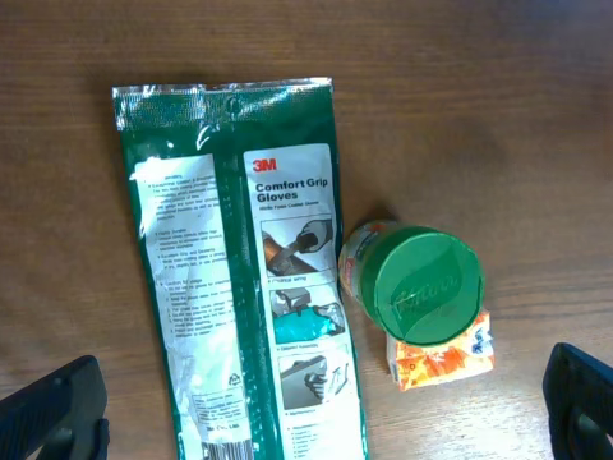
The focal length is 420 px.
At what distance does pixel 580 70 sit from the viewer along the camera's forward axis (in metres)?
0.32

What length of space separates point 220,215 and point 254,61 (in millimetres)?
107

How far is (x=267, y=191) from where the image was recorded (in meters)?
0.28

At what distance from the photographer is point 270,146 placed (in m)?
0.28

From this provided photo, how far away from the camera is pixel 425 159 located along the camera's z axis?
0.31 m

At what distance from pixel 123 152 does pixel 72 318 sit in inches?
4.66

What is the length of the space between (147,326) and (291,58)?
21.0 centimetres

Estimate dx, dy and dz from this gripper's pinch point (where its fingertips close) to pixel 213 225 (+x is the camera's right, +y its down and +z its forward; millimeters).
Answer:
(-62, -37, 179)

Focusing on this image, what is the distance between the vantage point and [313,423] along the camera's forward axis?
0.30 m

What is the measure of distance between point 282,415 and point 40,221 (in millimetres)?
208

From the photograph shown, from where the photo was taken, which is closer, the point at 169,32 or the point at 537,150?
the point at 169,32

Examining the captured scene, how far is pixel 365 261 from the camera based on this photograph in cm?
23.9

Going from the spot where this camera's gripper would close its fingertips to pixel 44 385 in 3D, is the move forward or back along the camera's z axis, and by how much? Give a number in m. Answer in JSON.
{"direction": "back", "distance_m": 0.018}

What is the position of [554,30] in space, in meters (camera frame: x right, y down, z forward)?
(0.191, -0.154, 0.313)

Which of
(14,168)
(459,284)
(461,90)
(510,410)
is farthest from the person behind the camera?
(510,410)

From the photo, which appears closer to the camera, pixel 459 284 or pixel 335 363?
pixel 459 284

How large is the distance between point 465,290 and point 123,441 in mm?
255

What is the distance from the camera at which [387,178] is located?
0.30 metres

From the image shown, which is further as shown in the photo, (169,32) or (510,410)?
(510,410)

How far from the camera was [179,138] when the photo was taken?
264 millimetres

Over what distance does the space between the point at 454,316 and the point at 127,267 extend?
0.694ft

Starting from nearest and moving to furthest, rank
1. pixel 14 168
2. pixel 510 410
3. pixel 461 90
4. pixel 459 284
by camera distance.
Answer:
pixel 459 284
pixel 14 168
pixel 461 90
pixel 510 410

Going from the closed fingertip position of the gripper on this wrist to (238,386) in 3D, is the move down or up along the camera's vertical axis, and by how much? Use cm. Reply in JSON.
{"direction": "down", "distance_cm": 7.4}

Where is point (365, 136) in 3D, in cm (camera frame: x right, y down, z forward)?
(4.3, -6.8, 29.8)

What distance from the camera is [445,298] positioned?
0.23m

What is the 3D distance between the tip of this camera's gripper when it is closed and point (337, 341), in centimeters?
20.6

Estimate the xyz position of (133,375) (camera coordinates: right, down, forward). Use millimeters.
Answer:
(-120, 101, 289)
